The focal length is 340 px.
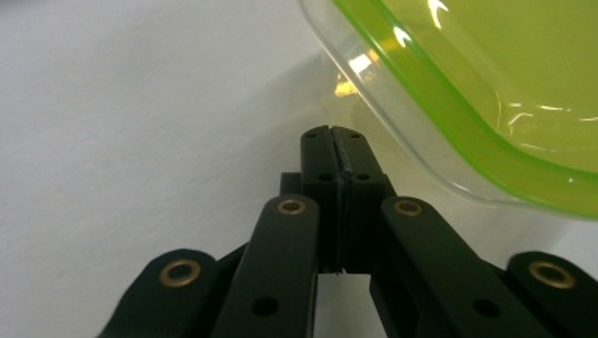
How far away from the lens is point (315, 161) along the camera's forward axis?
0.308 feet

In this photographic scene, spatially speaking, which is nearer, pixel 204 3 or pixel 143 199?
pixel 143 199

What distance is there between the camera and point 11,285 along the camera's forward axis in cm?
8.9

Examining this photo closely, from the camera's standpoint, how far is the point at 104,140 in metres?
0.103

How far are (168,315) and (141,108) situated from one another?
2.96 inches

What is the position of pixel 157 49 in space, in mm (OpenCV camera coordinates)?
(-48, -40, 114)

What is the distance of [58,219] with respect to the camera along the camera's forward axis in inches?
3.76

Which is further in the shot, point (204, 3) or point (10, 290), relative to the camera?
point (204, 3)

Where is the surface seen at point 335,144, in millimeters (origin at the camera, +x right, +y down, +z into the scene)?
(12, -8, 107)

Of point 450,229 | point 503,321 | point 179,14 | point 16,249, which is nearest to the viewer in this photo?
point 503,321

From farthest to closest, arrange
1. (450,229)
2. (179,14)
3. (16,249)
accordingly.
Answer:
(179,14)
(16,249)
(450,229)

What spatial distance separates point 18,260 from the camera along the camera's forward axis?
0.091 m

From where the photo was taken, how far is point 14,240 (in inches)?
3.63

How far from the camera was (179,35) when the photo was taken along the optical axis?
0.385ft

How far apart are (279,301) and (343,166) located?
4.7cm

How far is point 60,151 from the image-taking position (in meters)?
0.100

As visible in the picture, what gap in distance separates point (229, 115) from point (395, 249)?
0.231 ft

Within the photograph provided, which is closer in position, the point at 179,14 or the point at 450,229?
the point at 450,229

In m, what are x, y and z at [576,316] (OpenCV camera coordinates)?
(0.043, 0.023, 0.052)

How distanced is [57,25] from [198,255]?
0.321ft

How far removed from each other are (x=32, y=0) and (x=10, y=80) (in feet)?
0.097

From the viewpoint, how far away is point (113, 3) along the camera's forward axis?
4.58 inches
